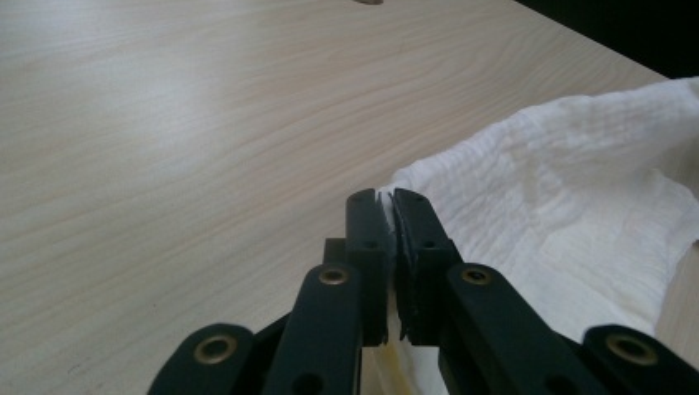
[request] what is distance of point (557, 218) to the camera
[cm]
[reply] approximately 21.5 centimeters
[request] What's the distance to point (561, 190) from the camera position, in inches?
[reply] approximately 8.6 inches
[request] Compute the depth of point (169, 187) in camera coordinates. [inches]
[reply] approximately 7.1 inches
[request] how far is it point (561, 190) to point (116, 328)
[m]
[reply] approximately 0.240 meters
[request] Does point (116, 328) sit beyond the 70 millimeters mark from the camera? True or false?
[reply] true
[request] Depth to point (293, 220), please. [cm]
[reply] approximately 18.4 centimeters
